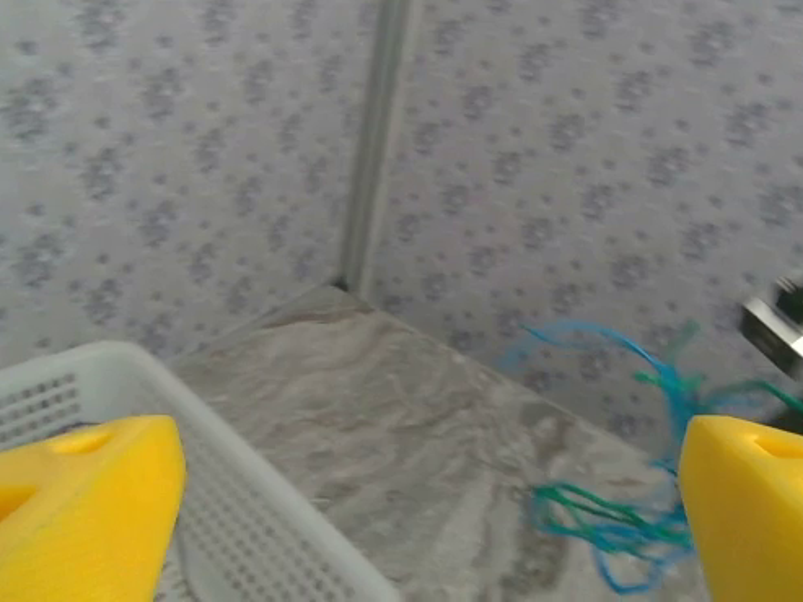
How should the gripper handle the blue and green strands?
Pinch the bunch and lift slowly, avoiding snags
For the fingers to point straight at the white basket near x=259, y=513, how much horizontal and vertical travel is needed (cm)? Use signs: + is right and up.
(-11.6, -30.5)
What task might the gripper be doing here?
Possibly tidying strands into a container
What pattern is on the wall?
Small purplish-grey floral clusters
